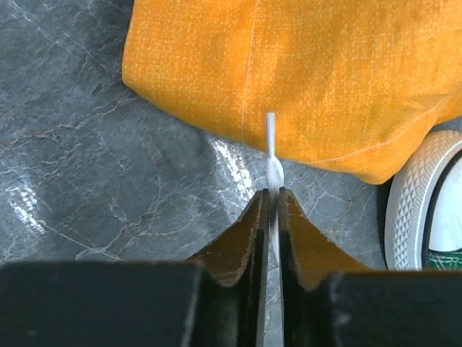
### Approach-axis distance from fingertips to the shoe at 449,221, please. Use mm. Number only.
18

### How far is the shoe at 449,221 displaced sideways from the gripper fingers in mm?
right 95

